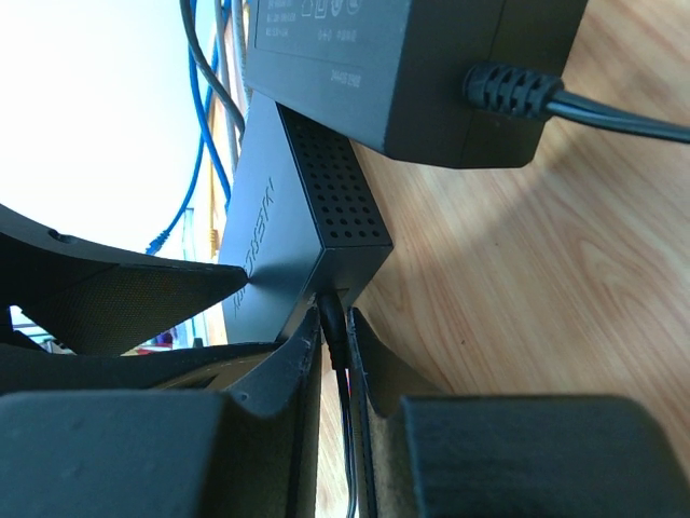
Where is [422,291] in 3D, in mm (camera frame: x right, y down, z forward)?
(24, 10, 121)

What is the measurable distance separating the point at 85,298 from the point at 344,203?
10.8cm

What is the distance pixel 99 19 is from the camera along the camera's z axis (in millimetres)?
402

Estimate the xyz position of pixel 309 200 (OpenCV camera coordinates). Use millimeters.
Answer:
(-10, -18, 133)

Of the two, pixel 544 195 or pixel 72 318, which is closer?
pixel 544 195

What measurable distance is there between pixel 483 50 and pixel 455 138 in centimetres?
1.5

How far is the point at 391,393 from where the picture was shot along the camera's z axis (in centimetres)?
7.4

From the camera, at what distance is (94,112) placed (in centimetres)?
47.4

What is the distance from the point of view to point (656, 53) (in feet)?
0.21

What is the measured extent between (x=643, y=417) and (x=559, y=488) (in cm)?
1.0

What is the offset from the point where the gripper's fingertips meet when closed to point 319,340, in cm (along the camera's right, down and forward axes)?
(-0.4, 0.1, -4.3)

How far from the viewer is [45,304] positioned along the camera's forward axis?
154 millimetres

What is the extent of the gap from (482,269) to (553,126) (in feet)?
0.11

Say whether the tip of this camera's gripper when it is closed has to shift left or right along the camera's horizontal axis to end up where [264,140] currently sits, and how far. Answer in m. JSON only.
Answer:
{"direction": "left", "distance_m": 0.029}

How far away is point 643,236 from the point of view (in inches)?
2.63

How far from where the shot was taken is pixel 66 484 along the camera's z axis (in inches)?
1.17

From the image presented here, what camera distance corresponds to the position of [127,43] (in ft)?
1.40

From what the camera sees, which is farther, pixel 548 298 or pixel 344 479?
pixel 344 479

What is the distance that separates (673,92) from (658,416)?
0.165ft

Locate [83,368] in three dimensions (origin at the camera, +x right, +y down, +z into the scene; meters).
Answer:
(-0.070, 0.030, 0.112)

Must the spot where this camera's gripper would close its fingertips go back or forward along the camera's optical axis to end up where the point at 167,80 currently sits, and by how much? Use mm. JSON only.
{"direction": "forward", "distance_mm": 320}

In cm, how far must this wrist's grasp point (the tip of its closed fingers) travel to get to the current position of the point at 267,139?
7.4

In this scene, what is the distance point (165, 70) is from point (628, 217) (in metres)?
0.50

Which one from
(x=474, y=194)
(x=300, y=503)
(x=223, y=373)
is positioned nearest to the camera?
(x=300, y=503)

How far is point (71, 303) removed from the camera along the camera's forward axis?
0.16 meters

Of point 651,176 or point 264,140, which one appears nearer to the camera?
point 651,176

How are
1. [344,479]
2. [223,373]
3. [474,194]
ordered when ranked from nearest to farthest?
[474,194], [223,373], [344,479]
